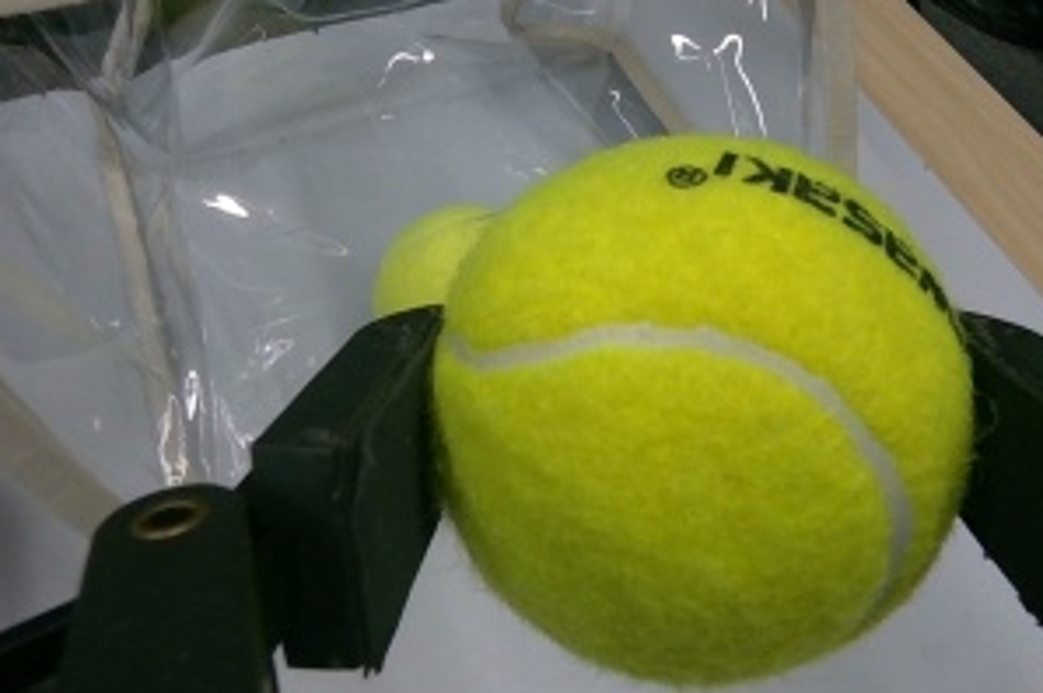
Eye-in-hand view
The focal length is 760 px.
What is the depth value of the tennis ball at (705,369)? 2.8 in.
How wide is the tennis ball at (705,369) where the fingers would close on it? Around 2.3 in, I'd say.
